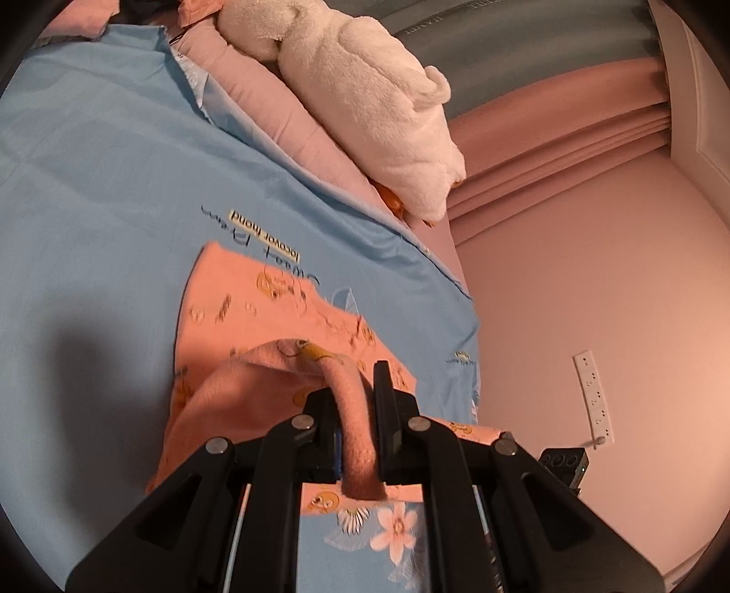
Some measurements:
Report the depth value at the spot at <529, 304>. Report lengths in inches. roughly 46.9in
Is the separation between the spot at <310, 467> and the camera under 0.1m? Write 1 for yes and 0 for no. 1
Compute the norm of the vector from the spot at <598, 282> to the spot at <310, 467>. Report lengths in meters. roughly 1.458m
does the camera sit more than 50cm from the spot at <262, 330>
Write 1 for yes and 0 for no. 0
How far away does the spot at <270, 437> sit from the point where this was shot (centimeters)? roughly 6.8cm
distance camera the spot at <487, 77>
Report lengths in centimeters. roughly 83.3cm
